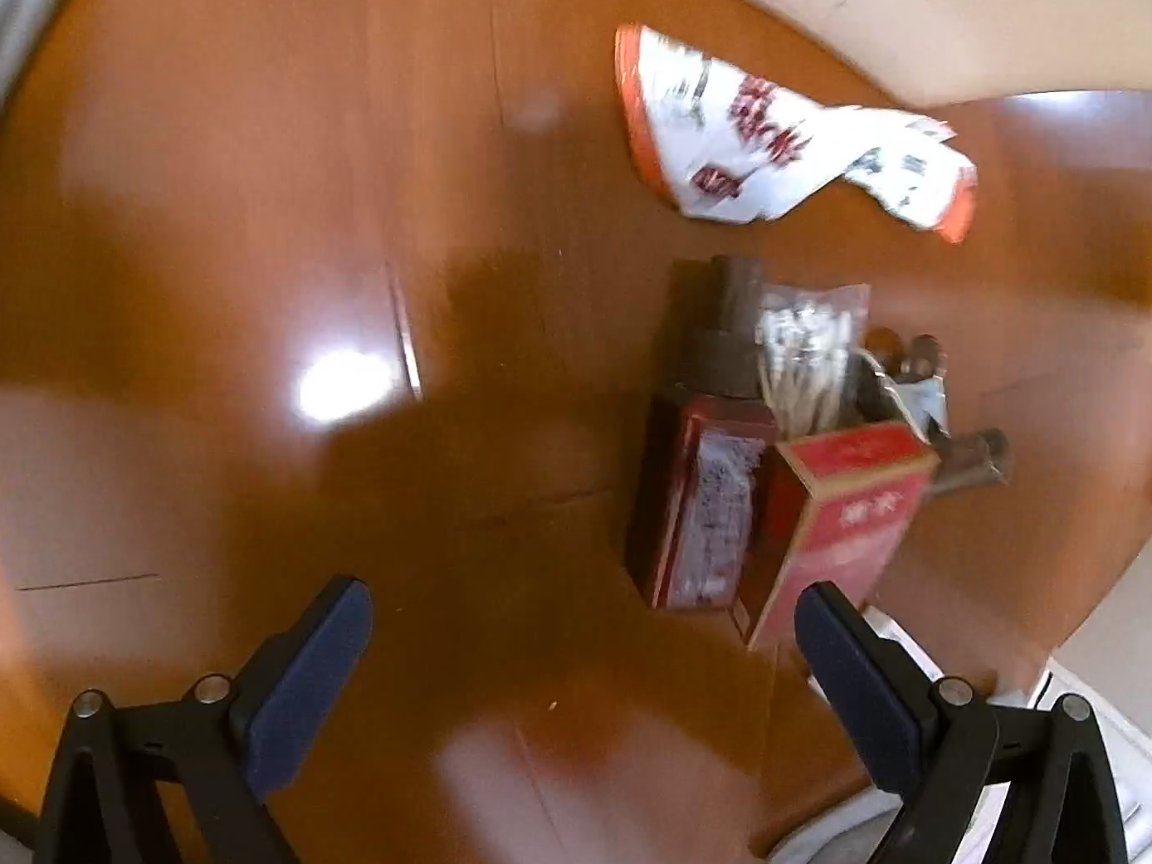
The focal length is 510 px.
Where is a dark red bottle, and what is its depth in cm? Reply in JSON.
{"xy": [710, 423], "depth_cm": 14.6}
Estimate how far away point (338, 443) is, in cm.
14.1
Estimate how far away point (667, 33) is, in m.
0.12
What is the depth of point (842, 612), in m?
0.09
